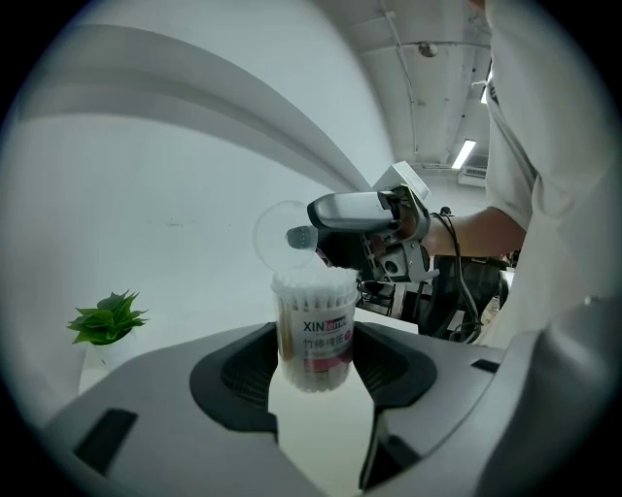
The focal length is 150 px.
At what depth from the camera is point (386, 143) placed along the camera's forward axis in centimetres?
182.7

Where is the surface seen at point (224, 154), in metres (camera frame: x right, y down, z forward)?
(-0.292, -0.314, 0.390)

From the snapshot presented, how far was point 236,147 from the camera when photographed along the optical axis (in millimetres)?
417

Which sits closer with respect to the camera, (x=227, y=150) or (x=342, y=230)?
(x=342, y=230)

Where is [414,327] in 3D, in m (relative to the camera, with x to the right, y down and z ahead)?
(0.344, 0.264, 0.405)

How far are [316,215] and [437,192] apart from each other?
477.4 centimetres

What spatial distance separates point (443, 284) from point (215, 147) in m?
1.414

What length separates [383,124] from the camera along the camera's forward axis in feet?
5.360

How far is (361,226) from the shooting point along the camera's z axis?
11.9cm

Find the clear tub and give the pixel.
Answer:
(314, 335)

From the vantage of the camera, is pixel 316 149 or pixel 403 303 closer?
pixel 316 149

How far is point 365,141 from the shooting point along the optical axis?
3.318ft

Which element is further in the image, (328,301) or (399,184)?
(399,184)

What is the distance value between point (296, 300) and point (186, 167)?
498mm

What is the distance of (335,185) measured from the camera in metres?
1.012

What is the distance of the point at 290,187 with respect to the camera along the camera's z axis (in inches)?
25.94

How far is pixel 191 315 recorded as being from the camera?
1.190 ft

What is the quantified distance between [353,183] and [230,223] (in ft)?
3.689
